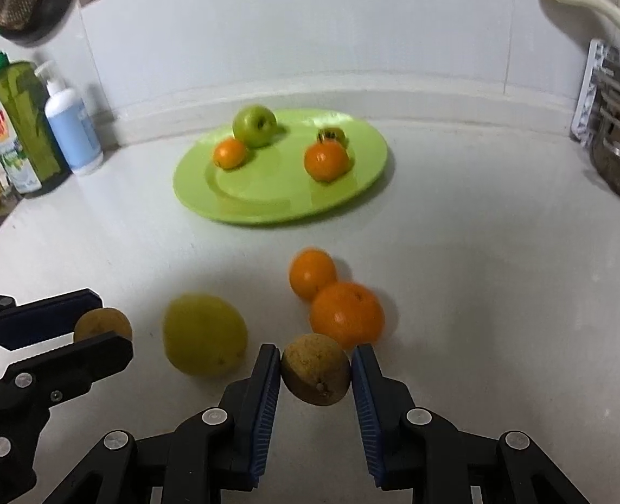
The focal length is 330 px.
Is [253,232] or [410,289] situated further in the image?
[253,232]

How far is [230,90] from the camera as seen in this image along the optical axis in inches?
16.42

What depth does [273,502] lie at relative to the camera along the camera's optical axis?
0.13 m

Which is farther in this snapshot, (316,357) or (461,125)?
(461,125)

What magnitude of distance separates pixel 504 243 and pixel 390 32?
292 mm

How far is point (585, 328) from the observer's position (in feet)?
0.58

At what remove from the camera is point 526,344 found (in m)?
0.18

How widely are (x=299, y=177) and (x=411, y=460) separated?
0.29 metres

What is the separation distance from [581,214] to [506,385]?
0.23 m

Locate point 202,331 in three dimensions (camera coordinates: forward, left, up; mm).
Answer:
(164, 56, -41)

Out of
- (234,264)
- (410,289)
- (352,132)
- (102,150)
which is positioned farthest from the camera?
(102,150)

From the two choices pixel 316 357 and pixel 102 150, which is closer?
pixel 316 357

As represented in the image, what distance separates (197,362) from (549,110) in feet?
1.73

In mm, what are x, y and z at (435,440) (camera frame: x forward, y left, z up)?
(65, -29, -43)

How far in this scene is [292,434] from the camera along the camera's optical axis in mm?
161

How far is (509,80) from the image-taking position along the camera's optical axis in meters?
0.36

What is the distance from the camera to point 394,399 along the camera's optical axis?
8.4 centimetres

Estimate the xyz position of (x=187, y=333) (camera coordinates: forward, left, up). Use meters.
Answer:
(0.163, 0.064, -0.042)

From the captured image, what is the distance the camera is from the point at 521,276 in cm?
21.7

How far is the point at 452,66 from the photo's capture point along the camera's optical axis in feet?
1.20

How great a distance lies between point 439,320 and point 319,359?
12.0 centimetres

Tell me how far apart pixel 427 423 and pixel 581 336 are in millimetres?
194

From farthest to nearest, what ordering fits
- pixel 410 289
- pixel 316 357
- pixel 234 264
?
pixel 234 264
pixel 410 289
pixel 316 357
